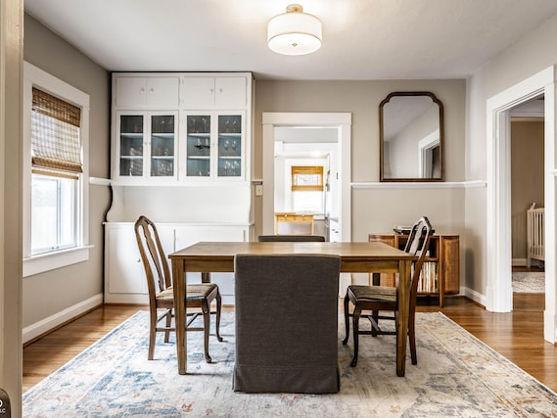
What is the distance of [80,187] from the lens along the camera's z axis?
380 centimetres

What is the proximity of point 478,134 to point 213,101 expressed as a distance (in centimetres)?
276

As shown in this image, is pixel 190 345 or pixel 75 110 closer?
pixel 190 345

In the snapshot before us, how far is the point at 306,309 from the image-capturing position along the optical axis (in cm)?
206

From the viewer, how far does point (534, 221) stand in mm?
6467

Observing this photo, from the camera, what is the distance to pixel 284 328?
2.08m

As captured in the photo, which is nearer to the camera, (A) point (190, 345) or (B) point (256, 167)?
(A) point (190, 345)

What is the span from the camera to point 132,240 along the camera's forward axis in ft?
13.8

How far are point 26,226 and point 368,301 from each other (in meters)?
2.49

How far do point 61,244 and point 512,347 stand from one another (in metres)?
3.70

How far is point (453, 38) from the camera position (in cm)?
340

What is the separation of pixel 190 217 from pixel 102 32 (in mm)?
1998

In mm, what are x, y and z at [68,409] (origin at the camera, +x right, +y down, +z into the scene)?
(-1010, 964, 2008)

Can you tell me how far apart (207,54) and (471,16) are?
2.23 meters

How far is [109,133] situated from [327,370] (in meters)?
3.43

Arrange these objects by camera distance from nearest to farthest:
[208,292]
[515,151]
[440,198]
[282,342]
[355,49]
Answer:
[282,342] < [208,292] < [355,49] < [440,198] < [515,151]

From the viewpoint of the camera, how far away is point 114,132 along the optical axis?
434cm

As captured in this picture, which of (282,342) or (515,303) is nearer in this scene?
(282,342)

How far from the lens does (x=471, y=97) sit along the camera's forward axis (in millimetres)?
4415

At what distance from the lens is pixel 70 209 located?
12.2 ft

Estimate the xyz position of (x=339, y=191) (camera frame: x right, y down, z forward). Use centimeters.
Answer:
(69, -20, 470)

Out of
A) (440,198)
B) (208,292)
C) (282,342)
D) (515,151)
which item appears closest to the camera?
(282,342)

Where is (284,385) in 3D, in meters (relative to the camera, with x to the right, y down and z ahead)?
(0.03, 0.91, 2.13)
